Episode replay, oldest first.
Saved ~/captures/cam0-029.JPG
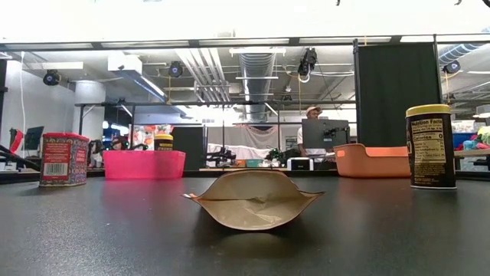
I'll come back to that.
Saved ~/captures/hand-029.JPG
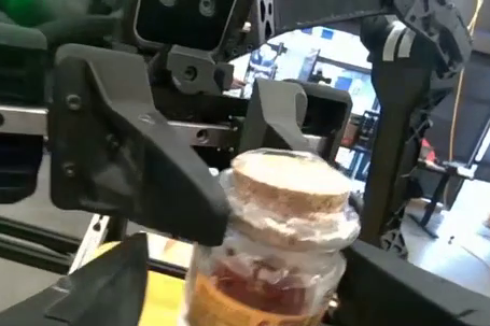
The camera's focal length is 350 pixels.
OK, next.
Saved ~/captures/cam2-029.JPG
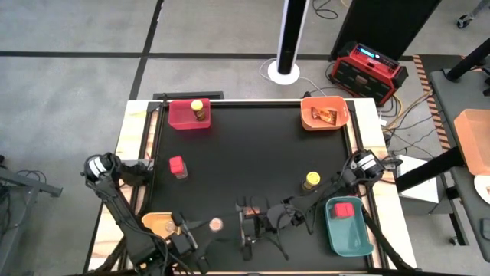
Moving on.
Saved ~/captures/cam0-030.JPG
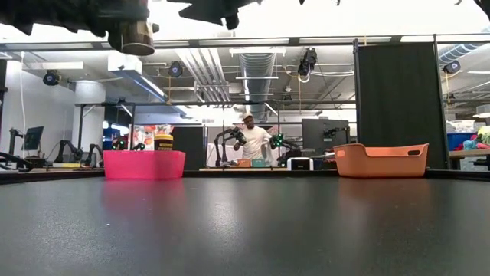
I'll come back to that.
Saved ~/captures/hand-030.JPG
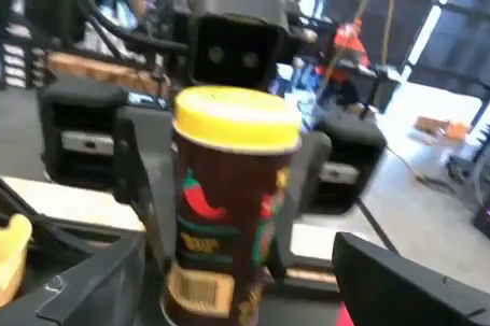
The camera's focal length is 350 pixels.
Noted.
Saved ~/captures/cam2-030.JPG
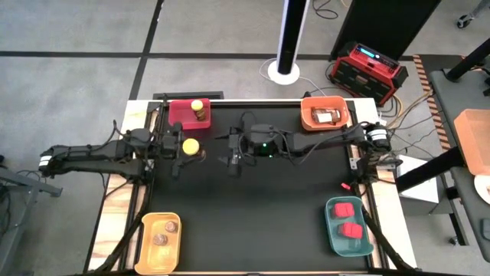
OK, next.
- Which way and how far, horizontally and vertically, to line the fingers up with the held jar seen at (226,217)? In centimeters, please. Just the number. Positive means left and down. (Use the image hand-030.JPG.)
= (0.6, -0.3)
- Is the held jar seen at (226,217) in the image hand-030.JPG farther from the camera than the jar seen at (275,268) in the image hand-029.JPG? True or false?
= True.
